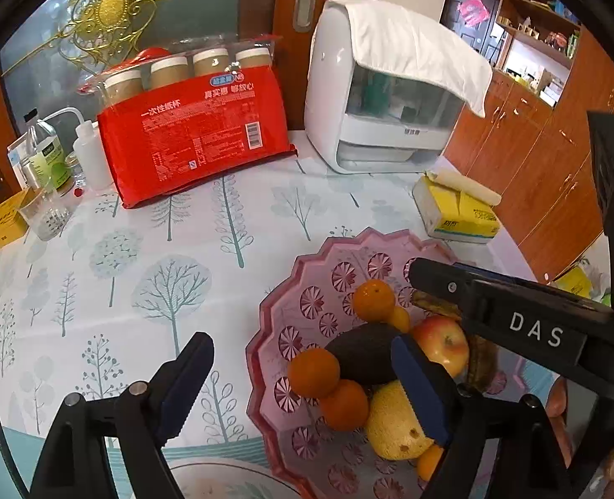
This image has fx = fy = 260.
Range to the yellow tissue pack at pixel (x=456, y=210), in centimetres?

33.4 cm

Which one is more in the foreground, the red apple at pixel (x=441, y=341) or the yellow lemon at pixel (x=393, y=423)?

The yellow lemon

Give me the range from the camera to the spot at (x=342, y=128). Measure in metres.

0.340 m

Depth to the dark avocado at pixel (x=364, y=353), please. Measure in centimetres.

19.3 cm

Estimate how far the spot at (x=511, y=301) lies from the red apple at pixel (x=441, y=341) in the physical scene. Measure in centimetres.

16.3 cm

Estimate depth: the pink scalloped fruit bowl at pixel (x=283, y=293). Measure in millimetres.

204 mm

